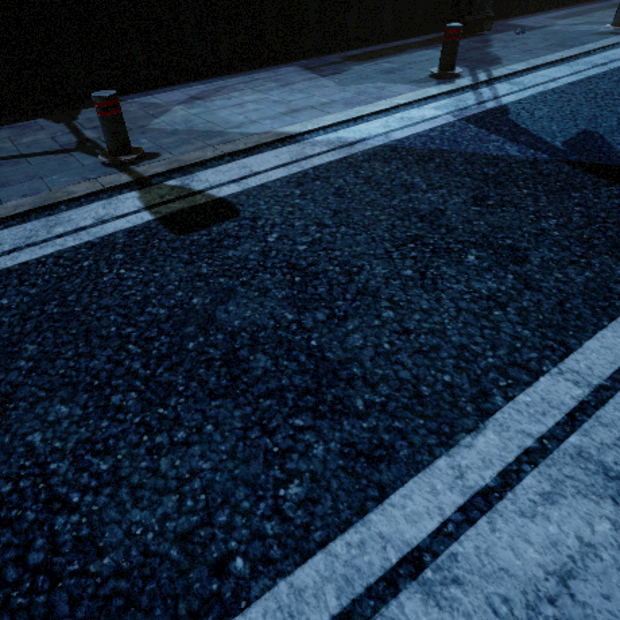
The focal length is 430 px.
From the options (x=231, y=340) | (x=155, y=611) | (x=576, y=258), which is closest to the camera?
(x=155, y=611)

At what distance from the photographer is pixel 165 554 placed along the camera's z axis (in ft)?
4.60

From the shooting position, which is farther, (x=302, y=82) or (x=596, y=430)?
(x=302, y=82)

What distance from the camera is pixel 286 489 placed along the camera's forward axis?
160 centimetres

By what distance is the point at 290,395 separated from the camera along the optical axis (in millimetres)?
1979

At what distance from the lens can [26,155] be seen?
15.3 feet

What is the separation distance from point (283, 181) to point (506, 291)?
2183 mm

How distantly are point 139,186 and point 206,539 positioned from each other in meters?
3.43

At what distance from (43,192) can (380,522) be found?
4023 millimetres

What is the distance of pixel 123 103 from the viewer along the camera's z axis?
20.6ft

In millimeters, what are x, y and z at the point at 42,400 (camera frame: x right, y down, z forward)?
(-1281, 436, 1948)

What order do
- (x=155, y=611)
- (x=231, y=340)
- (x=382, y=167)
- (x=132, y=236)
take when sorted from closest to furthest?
(x=155, y=611) < (x=231, y=340) < (x=132, y=236) < (x=382, y=167)

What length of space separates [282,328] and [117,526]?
125 centimetres

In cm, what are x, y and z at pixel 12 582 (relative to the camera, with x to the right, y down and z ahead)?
(-101, 92, 132)

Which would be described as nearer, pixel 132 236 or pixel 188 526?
pixel 188 526

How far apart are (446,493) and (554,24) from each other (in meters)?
11.9

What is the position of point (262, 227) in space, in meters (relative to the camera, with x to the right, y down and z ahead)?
(-0.37, -0.61, 3.28)

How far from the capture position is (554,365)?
2132 millimetres

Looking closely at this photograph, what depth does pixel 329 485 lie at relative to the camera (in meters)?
1.62

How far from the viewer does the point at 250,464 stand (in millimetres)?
1690

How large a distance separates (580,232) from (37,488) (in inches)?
139

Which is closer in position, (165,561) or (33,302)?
(165,561)

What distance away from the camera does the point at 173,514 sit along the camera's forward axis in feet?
4.98
